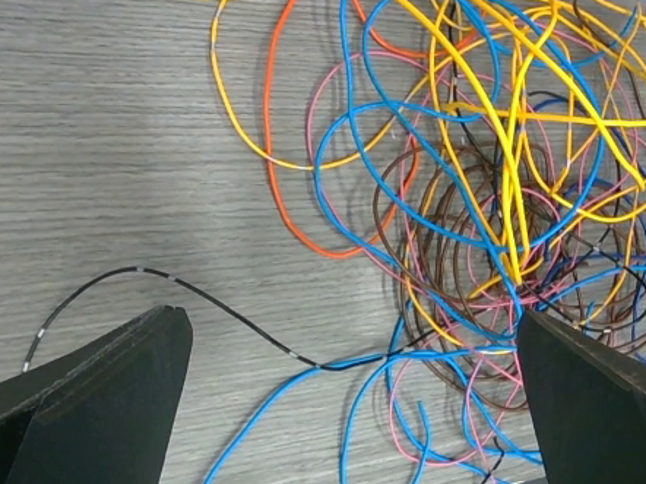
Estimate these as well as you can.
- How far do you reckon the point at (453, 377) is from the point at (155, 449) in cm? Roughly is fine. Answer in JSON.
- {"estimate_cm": 17}
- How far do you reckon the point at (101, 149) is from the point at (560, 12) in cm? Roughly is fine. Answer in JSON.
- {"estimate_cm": 21}
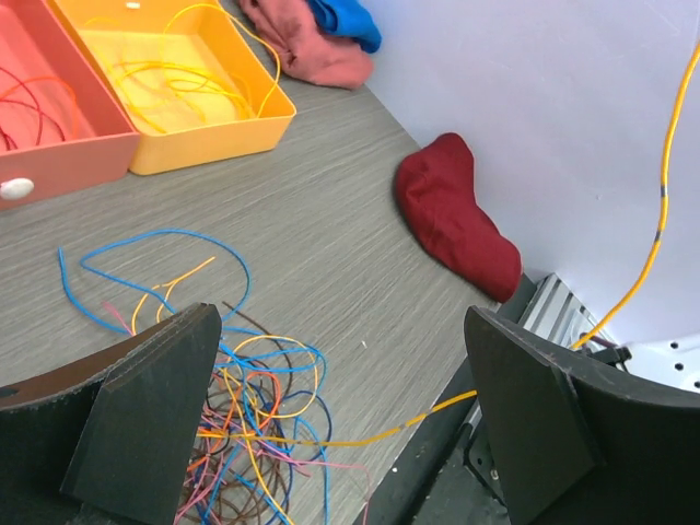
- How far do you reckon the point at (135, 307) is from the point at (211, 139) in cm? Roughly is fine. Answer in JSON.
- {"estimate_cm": 18}
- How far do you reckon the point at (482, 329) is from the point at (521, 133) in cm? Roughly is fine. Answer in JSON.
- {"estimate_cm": 60}
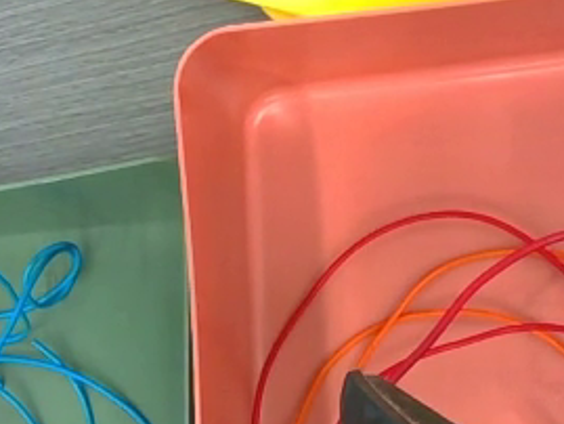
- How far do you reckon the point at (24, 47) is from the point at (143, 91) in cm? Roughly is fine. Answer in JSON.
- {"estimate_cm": 6}
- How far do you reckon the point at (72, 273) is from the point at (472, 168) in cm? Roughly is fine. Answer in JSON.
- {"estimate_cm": 14}
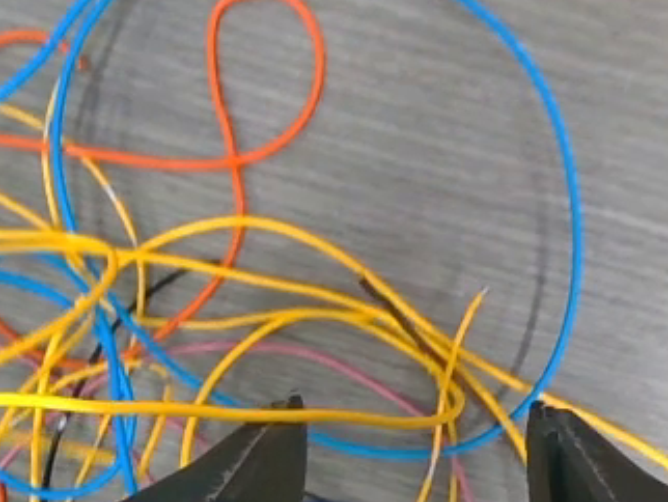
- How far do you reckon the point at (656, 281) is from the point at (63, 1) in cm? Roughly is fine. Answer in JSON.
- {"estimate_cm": 16}
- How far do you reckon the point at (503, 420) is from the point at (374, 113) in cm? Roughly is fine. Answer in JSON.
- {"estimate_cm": 8}
